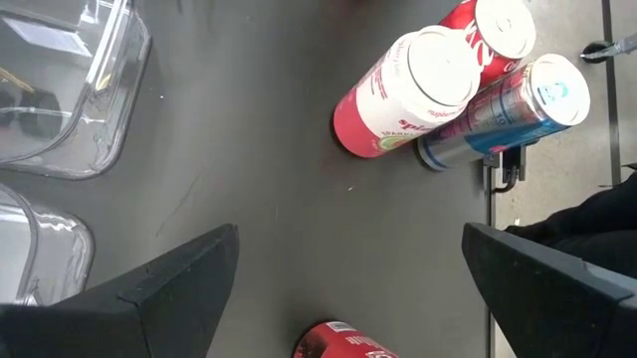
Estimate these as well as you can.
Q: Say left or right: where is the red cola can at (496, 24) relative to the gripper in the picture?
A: Right.
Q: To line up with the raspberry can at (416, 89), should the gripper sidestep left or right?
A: Right.
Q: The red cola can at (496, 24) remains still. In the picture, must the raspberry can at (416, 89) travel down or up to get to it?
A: Up.
